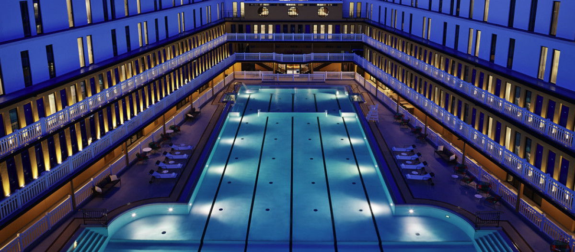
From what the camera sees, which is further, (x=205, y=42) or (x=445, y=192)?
(x=205, y=42)

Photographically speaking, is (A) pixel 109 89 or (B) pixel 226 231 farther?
(A) pixel 109 89

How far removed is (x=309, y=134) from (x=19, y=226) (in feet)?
62.6

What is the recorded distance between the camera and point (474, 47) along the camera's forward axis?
88.9 ft

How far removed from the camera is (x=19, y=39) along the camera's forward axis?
64.8 ft

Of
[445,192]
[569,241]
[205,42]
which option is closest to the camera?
[569,241]

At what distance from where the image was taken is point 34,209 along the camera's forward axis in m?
21.0

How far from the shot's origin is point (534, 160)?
70.7ft

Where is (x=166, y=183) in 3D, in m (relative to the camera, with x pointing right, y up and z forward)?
(-6.34, -2.99, 25.23)

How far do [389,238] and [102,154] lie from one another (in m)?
14.2

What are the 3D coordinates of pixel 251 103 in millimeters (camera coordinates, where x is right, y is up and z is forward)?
(-3085, 1920, 41062)

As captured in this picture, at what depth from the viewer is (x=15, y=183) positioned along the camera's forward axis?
1944 centimetres

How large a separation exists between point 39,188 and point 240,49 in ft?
110

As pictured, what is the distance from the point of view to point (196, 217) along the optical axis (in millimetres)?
22516

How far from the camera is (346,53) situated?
159 feet

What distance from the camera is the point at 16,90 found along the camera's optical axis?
1961cm

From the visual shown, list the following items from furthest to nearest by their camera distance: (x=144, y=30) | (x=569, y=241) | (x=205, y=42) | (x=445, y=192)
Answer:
(x=205, y=42)
(x=144, y=30)
(x=445, y=192)
(x=569, y=241)

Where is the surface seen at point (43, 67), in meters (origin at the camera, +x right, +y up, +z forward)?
(-10.74, 2.58, 21.23)

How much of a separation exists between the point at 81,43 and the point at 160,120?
440 inches

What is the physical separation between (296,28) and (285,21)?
1.39m

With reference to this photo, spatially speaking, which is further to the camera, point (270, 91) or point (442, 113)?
point (270, 91)

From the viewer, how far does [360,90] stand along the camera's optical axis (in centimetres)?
4391

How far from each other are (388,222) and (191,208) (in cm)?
939
